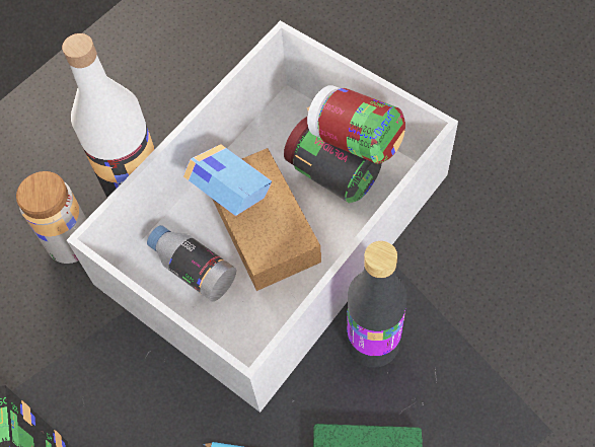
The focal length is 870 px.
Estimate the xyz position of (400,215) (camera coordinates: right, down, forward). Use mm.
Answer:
(121, -10, 1018)

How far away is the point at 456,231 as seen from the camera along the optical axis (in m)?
1.069

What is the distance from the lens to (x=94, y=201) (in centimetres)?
111.2

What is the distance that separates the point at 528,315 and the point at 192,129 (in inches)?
17.68

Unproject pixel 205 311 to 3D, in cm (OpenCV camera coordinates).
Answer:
(-10.9, 10.4, 103.1)

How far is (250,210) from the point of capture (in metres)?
1.038

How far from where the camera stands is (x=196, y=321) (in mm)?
1026

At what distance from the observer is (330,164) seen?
1.042m

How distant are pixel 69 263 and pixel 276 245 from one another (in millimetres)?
261

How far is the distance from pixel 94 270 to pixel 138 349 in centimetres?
11.0

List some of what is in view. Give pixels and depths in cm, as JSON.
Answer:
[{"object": "box", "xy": [272, 229], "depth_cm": 102.5}, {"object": "jar", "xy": [357, 123], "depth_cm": 97.3}, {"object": "bottle", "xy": [376, 308], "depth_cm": 85.7}]

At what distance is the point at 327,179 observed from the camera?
105.1 cm

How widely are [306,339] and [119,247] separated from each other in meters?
0.255

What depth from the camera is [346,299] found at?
1.021 metres

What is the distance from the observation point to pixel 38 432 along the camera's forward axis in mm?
858
